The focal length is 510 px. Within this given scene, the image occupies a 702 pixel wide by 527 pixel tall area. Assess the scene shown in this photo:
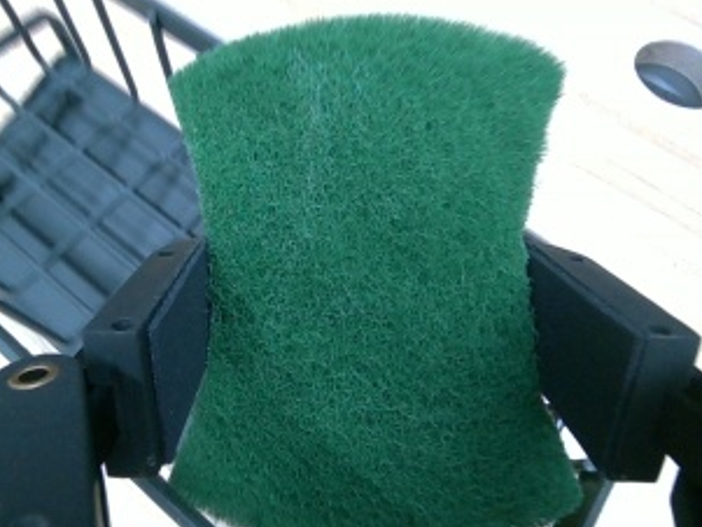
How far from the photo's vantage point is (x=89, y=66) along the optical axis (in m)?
0.205

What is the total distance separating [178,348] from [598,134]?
0.837 ft

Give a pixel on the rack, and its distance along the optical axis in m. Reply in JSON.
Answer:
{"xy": [5, 213], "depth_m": 0.180}

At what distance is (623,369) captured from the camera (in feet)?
0.235

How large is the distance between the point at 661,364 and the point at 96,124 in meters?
0.202

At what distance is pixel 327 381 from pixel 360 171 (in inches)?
1.38

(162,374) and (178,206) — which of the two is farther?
(178,206)

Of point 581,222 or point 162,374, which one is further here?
point 581,222

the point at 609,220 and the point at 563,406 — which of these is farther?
the point at 609,220

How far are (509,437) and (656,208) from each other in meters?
0.210

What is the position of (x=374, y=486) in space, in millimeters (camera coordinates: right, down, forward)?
(4, 37, 84)

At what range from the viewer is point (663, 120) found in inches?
10.76

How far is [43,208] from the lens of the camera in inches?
7.16

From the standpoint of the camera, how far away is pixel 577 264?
0.295 ft

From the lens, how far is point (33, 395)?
0.060 m

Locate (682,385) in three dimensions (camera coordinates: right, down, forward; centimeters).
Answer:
(4.5, 1.7, 7.1)

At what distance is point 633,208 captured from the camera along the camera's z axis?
0.248 m

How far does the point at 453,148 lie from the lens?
0.082 meters

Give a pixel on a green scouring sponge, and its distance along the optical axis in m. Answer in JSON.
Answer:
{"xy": [371, 269], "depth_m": 0.084}
